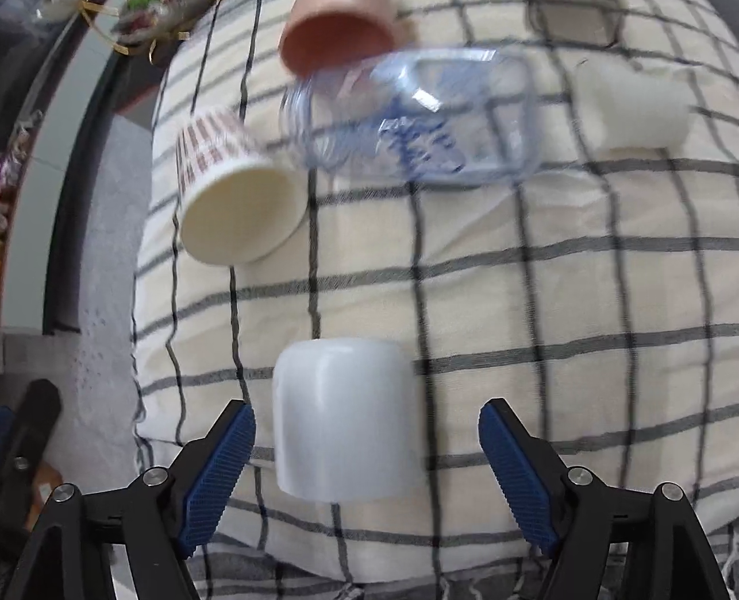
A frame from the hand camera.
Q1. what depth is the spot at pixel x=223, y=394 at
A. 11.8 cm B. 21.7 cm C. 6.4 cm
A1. B

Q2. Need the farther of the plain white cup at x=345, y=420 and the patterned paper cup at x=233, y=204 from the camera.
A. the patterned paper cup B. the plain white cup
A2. A

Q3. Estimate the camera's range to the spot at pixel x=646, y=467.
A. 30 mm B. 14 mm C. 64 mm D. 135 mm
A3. D

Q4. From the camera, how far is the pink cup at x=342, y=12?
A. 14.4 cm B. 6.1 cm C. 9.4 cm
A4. A

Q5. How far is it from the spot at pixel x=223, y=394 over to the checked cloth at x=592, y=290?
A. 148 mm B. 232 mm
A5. B

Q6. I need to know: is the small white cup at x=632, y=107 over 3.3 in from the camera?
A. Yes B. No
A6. A

